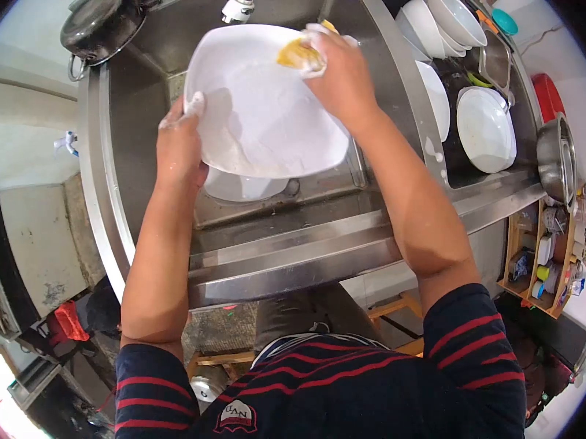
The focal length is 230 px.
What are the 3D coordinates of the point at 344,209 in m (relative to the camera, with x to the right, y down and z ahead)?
(0.135, -0.026, 0.584)

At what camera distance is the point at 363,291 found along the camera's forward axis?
140.0 cm

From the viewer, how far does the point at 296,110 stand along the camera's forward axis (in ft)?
0.968

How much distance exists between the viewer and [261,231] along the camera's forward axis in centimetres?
54.8

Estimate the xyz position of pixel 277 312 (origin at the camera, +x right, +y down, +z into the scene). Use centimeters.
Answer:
(-4.4, 26.7, 61.0)

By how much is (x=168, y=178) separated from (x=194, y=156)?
0.037 metres

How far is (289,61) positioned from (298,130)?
0.100m

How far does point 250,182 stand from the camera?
1.819 ft

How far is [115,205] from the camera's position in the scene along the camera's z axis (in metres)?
0.288

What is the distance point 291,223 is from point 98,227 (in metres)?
0.428

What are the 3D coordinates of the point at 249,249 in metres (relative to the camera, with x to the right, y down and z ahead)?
(-0.062, 0.042, 0.316)

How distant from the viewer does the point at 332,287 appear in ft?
2.425

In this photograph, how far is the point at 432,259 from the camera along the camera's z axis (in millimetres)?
247

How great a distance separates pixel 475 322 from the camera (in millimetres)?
173

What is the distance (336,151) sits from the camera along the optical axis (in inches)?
12.27

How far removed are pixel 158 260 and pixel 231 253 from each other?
0.373 ft
